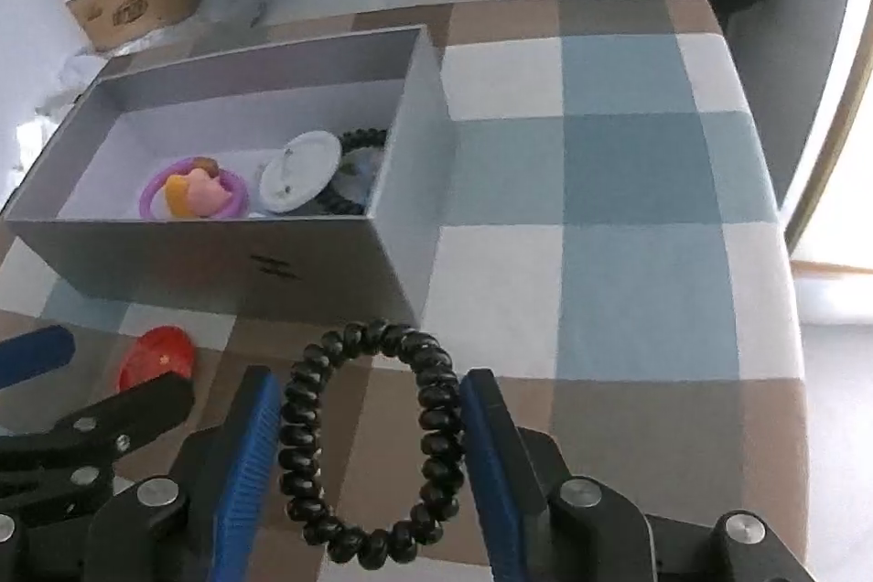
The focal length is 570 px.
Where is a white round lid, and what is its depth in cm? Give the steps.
Pixel: (303, 168)
Edge pixels: (264, 207), (335, 136)
Apparent size = √((335 − 264)² + (207 − 136)²) = 100 px
Real size ≈ 4.2 cm
Distance = focal length × real size ÷ apparent size = 570 × 4.2 ÷ 100 = 23.9 cm
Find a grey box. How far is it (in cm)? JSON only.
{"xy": [231, 106], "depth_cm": 26.4}
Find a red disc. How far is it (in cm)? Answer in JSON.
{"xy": [166, 350], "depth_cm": 21.4}
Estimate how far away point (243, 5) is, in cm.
117.4
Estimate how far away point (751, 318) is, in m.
0.160
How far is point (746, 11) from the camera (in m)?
0.443
